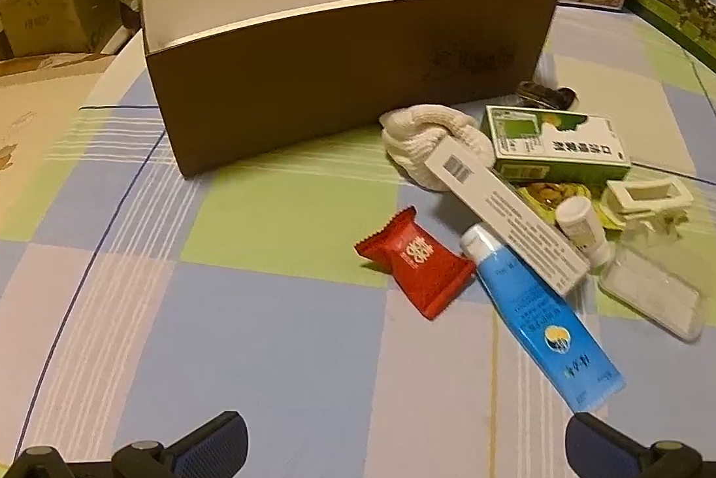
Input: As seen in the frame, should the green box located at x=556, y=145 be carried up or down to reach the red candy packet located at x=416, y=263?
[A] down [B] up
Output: [A] down
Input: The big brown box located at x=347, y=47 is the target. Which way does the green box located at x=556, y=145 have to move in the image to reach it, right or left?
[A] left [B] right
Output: [A] left
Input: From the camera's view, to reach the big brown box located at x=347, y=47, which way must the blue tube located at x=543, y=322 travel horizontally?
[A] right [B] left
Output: [B] left
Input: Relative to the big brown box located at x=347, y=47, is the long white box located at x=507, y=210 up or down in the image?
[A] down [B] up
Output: [A] down
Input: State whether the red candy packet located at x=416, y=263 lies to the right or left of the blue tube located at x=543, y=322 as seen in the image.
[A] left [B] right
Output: [A] left
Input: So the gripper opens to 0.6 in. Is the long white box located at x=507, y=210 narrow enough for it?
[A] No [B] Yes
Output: [A] No
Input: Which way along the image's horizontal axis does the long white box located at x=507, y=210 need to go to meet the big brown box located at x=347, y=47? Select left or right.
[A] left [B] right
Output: [A] left
